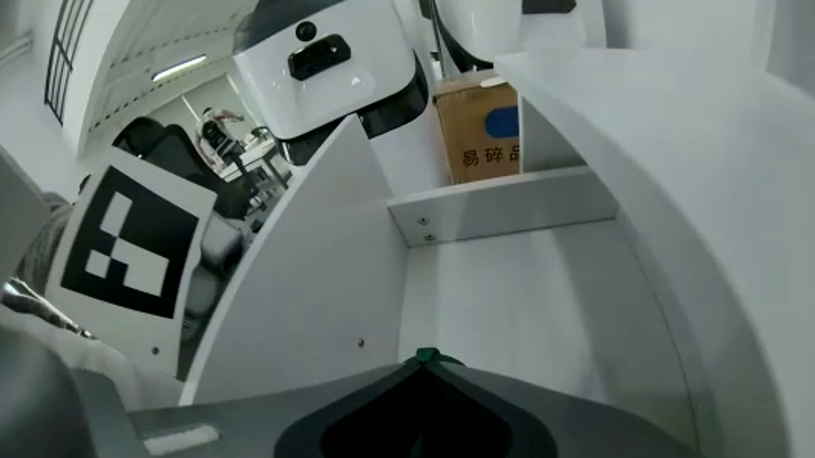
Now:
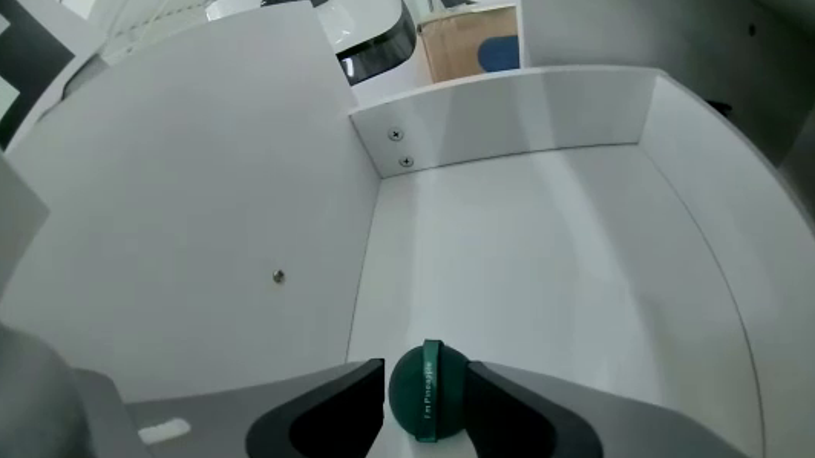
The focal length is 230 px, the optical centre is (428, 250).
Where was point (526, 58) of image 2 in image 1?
[526, 164]
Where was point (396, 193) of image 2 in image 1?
[421, 263]
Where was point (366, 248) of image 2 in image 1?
[402, 309]
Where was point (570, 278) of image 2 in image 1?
[550, 336]
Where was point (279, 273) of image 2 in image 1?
[362, 341]
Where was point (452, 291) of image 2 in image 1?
[468, 345]
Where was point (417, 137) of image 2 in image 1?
[440, 221]
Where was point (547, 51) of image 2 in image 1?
[543, 158]
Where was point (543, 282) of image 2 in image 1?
[531, 339]
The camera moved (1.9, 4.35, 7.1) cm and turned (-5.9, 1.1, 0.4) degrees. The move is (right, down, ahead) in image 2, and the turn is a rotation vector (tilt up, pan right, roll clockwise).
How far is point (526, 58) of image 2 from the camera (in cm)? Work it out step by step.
In image 1: (526, 164)
Lens distortion: too large to triangulate
Estimated depth ≈ 15.3 cm
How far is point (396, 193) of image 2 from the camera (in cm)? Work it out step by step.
In image 1: (421, 263)
Lens distortion: small
Corrected for the turn = (421, 263) rotated by (5.9, -1.1, -0.4) degrees = (417, 239)
Shift in y = 239 - 193 = 46 px
Pixels from centre = 239 - 250 = -11 px
Depth = (focal length × move down - pixels from centre × move ahead) / shift = (230 × 4.35 - (-11) × 7.1) / 46 = (1000.5 - (-78.1)) / 46 = 1078.6 / 46 = 23.4 cm
